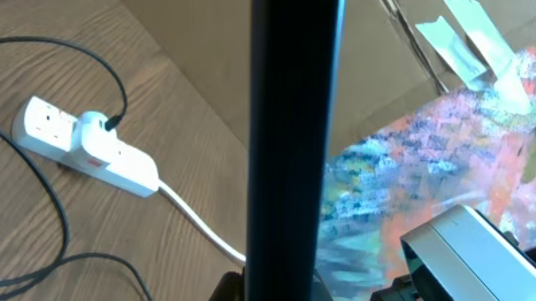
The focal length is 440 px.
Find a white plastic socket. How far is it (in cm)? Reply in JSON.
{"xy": [67, 139], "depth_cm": 51.0}
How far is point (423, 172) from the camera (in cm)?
107.3
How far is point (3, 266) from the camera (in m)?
0.396
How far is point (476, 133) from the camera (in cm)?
101.9
